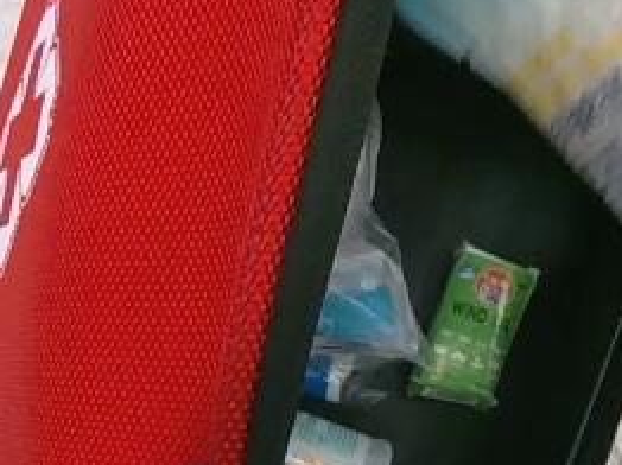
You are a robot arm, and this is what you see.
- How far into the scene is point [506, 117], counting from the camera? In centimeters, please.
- 40.4 centimeters
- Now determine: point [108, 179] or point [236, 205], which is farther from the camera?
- Point [108, 179]
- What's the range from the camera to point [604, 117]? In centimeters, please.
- 14.8 centimeters
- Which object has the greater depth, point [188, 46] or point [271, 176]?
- Point [188, 46]
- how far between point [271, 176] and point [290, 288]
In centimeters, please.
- 1.5 centimeters
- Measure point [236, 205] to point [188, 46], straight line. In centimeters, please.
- 3.1 centimeters
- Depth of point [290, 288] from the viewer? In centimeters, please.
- 12.9 centimeters
